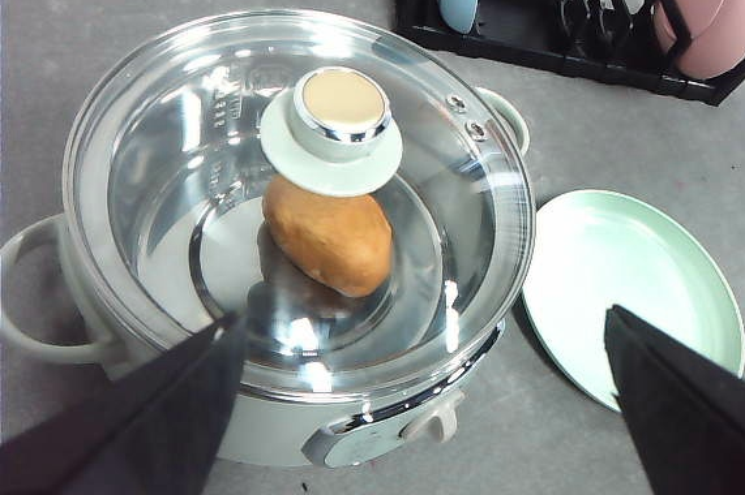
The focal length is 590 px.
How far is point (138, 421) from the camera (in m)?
0.08
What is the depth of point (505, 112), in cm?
42.3
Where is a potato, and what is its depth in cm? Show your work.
Location: (334, 237)
Opposite edges: (269, 226), (390, 253)
Size in pixels = √((390 − 269)² + (253 − 226)²) = 124 px
True size ≈ 7.6 cm
Depth = focal length × true size / size in pixels = 590 × 7.6 / 124 = 36.2 cm
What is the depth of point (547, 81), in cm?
65.7
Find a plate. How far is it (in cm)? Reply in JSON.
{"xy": [607, 250], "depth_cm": 54.1}
